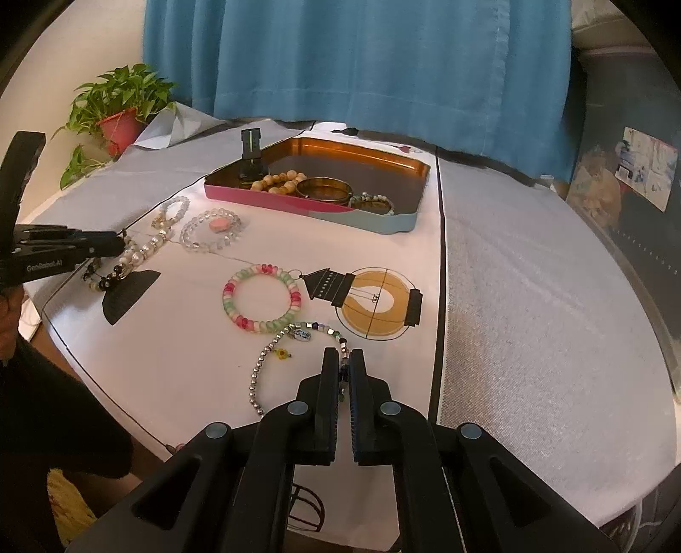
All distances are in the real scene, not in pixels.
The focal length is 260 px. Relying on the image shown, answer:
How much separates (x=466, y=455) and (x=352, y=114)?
64.4 centimetres

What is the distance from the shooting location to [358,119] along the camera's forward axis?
0.509 metres

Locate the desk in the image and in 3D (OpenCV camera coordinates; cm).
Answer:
(532,306), at (15.8, 1.6, 17.4)

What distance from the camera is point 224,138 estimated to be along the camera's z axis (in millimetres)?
520

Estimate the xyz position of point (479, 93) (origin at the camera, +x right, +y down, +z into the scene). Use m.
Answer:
(0.276, -0.386, 0.359)

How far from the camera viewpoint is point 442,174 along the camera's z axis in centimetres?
39.5

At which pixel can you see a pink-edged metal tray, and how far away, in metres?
(324, 209), 0.226 metres

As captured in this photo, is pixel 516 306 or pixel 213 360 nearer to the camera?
pixel 213 360

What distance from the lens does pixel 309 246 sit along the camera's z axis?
20.4 cm

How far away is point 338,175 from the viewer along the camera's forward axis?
13.25 inches

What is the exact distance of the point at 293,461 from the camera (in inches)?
2.52

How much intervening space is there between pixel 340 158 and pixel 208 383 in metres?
0.398

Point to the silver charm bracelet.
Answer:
[294,357]

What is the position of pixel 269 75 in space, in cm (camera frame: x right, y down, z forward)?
(-19.5, -57.9, 52.1)

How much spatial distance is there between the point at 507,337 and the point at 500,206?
26.7cm

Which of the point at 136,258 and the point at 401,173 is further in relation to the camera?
the point at 401,173

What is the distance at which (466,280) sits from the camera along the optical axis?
0.190 meters

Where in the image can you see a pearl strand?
(136, 255)

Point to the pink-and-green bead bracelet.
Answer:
(262, 298)

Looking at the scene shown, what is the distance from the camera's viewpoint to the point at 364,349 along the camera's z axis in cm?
14.0

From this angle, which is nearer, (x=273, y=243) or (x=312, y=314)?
(x=312, y=314)

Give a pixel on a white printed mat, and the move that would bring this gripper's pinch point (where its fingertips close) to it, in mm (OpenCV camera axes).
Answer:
(179,353), offset (-92, 1, -5)

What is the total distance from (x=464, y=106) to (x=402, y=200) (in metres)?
0.330
